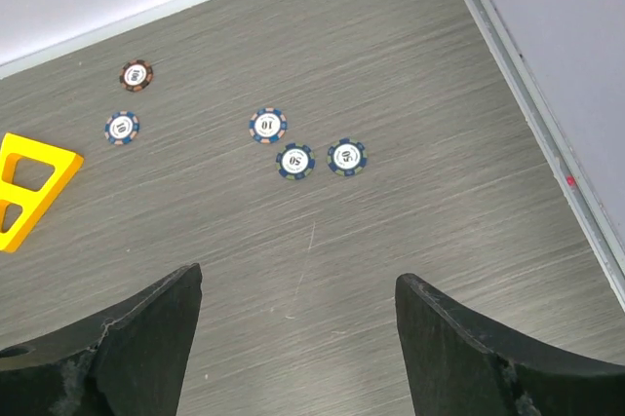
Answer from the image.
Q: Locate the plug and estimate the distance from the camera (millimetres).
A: I can't spot any plug.
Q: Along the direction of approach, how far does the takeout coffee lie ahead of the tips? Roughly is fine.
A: There isn't a takeout coffee in this view.
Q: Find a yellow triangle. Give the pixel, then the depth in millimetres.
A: (26, 188), 467 millimeters
